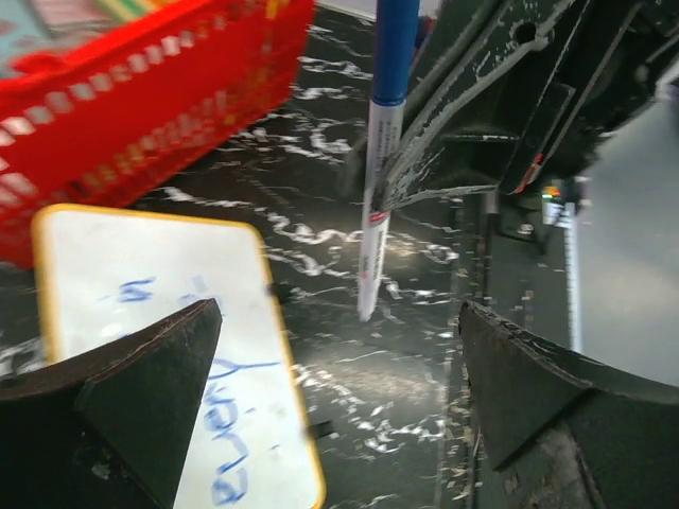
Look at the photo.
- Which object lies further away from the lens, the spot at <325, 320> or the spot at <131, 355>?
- The spot at <325, 320>.
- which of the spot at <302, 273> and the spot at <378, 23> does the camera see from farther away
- The spot at <302, 273>.
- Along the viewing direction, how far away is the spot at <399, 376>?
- About 18.5 inches.
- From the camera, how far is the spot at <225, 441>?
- About 13.6 inches.
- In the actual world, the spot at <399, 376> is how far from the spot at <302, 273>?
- About 6.5 inches.
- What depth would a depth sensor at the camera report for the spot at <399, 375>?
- About 18.6 inches.
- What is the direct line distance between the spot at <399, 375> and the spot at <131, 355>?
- About 16.1 inches.
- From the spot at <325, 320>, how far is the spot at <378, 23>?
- About 15.3 inches.
